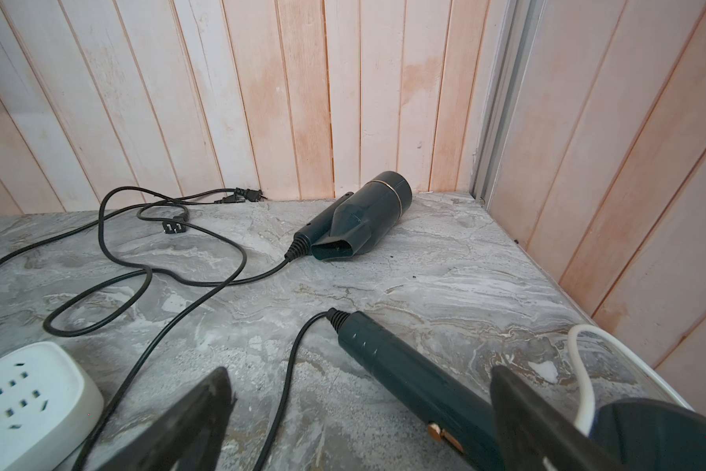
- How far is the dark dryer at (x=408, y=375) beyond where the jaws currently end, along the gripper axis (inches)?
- about 2.6 in
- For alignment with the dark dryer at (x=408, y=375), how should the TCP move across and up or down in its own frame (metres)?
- 0.033 m right and 0.085 m down
